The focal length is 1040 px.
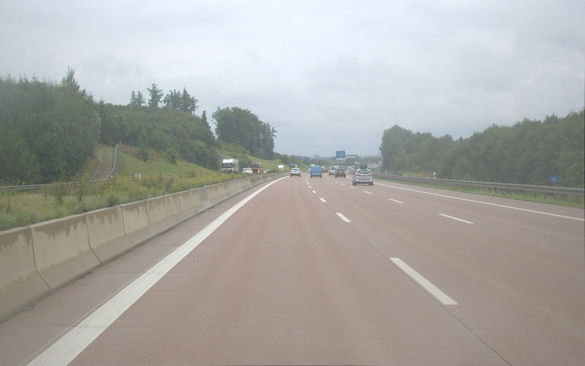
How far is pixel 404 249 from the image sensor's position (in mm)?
19643

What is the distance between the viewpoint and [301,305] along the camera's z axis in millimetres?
11629

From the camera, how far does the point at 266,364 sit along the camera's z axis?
321 inches

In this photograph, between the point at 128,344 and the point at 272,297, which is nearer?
the point at 128,344

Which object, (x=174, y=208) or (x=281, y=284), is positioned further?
(x=174, y=208)

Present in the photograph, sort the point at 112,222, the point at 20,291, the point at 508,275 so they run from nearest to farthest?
1. the point at 20,291
2. the point at 508,275
3. the point at 112,222

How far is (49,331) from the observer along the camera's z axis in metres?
9.58

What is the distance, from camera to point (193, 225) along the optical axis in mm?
26605

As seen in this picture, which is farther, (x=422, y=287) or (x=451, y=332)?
(x=422, y=287)

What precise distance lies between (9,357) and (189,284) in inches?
207

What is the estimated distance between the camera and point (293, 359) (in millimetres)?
8321

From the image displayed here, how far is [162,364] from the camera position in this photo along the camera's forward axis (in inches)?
319

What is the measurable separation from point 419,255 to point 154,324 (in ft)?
30.2

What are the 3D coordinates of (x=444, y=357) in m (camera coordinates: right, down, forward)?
(1.26, 1.45, 8.54)

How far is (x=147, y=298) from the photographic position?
39.6ft

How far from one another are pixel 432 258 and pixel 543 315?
278 inches

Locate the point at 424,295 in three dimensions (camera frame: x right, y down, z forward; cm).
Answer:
(162, 139, 1259)

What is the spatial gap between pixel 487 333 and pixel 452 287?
363 centimetres

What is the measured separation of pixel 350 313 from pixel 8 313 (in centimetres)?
347

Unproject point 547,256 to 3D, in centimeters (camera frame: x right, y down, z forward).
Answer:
(455, 136, 1853)

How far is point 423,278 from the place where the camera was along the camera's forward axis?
48.1ft

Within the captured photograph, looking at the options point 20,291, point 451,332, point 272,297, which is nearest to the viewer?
point 451,332

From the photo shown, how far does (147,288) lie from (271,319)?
9.56 feet
